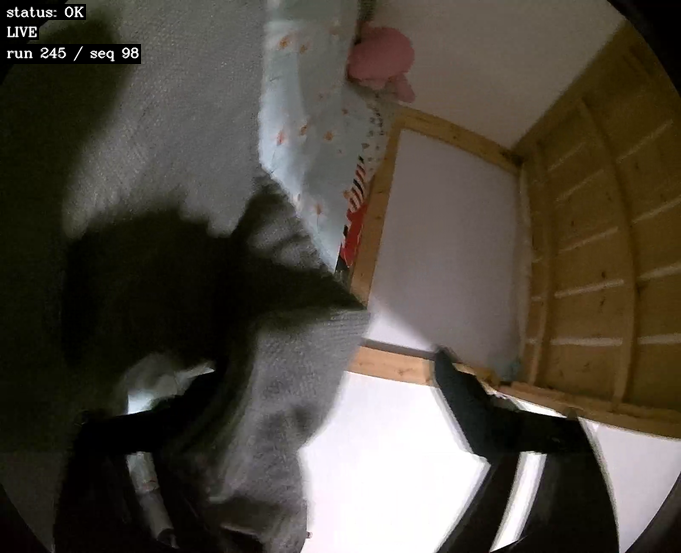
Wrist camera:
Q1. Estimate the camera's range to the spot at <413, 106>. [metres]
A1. 0.998 m

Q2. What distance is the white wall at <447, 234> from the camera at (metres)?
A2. 0.948 m

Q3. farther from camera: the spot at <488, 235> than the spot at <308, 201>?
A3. Yes

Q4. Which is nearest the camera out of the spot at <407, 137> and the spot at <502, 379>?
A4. The spot at <502, 379>

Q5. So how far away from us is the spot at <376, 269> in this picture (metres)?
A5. 0.913 m

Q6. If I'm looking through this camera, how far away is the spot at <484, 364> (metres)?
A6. 0.859 m

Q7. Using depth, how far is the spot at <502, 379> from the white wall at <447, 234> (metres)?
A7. 0.626 m

